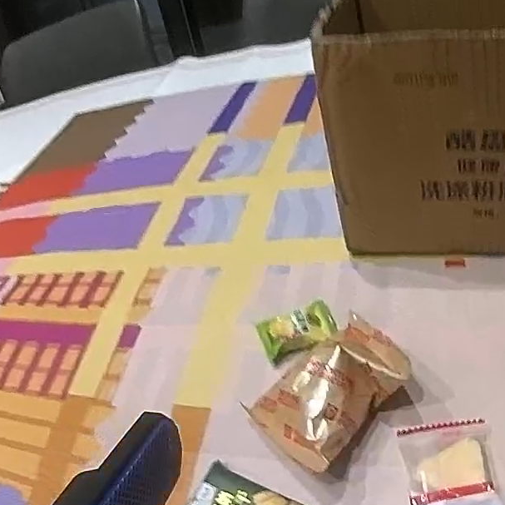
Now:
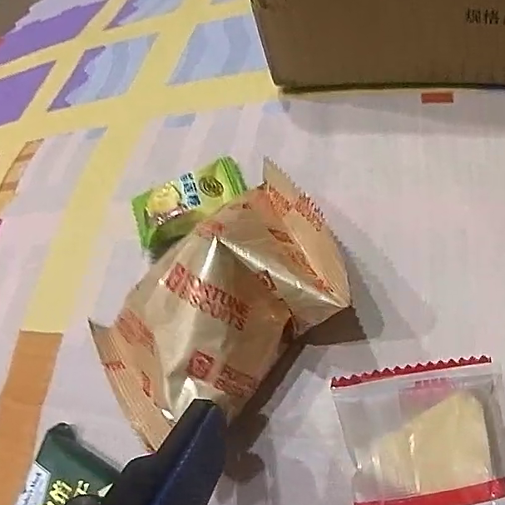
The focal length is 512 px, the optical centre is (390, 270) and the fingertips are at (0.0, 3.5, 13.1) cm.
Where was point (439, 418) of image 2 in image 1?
[456, 451]
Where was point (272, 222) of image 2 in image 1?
[360, 344]
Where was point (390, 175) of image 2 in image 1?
[426, 316]
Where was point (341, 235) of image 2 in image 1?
[400, 348]
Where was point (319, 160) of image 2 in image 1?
[381, 306]
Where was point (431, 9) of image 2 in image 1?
[451, 210]
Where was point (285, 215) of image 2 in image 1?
[367, 341]
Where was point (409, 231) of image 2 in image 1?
[438, 349]
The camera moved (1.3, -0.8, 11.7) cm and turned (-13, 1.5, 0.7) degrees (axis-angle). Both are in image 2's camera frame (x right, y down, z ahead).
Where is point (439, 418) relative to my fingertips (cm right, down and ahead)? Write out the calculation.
Same point in image 1: (456, 451)
Lens distortion: too large to triangulate
Depth ≈ 13.3 cm
Right of the camera ≈ 1.3 cm
Down from the camera ≈ 4.0 cm
From the fingertips = (right, down, depth) − fingertips = (1.3, 4.0, 13.3) − (0.0, 3.5, 13.1) = (1.3, 0.5, 0.2) cm
Between the fingers? yes
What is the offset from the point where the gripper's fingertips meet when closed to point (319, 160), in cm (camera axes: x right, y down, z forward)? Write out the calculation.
Same point in image 1: (381, 306)
Lens distortion: small
Corrected for the turn = (381, 306) rotated by (13, -1.5, -0.7) degrees = (367, 189)
Shift in x = 367 − 319 = 48 px
Pixels from centre = 367 − 390 = -23 px
Depth = (focal length × move right − pixels from centre × move ahead) / shift = (512 × 1.3 − (-23) × 11.7) / 48 = (665.6 − (-269.1)) / 48 = 934.7 / 48 = 19.5 cm
Right of the camera = (x − centre x) × depth / focal length = (319 − 390) × 19.5 / 512 = -2.7 cm
Down from the camera = (y − centre y) × depth / focal length = (160 − 270) × 19.5 / 512 = -4.2 cm
From the fingertips = (right, down, depth) − fingertips = (-2.7, -4.2, 19.5) − (0.0, 3.5, 13.1) = (-2.7, -7.7, 6.4) cm
Between the fingers? no
